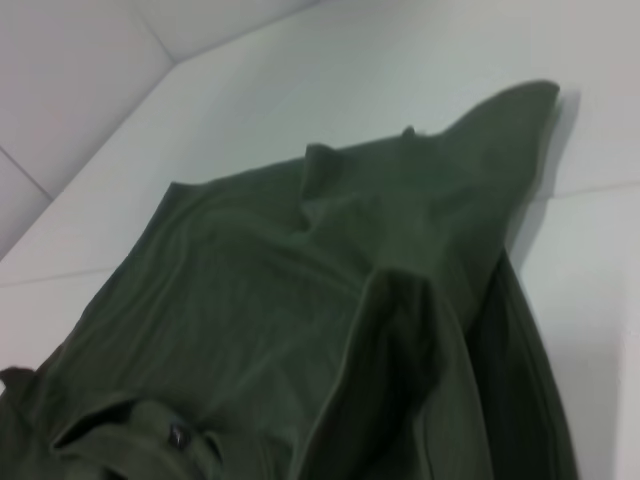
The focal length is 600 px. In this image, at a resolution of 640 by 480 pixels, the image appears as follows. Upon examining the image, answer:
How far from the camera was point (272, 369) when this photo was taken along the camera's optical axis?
1.359 feet

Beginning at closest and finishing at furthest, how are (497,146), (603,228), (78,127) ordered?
1. (603,228)
2. (497,146)
3. (78,127)

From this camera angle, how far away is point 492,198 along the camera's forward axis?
1.301 feet

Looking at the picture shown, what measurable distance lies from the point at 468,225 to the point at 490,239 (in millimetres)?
16

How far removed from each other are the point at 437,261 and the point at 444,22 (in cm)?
44.6

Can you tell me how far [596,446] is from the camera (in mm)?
272

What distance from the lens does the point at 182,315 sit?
1.734 feet

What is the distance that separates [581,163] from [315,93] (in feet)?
1.363

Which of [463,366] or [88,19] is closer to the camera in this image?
[463,366]

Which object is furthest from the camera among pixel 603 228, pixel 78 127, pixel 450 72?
pixel 78 127

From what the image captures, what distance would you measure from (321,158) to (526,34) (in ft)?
0.765

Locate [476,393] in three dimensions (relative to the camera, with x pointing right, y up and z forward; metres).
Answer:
(0.074, -0.074, 0.299)

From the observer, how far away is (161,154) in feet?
2.928

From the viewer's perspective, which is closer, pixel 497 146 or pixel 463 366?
pixel 463 366

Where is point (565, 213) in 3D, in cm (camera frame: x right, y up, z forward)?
(15.1, 1.9, 38.5)

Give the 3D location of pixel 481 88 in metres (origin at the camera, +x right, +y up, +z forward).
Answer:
(0.143, 0.141, 0.557)

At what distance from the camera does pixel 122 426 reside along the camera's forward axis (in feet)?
1.488

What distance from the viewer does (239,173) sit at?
27.35 inches

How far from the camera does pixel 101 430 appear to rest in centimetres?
46.5

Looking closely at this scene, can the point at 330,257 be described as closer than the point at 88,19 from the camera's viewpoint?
Yes

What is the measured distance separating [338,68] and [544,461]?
0.608 meters

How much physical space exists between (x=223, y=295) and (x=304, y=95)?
35.0 cm

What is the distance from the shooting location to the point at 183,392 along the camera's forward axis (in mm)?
448
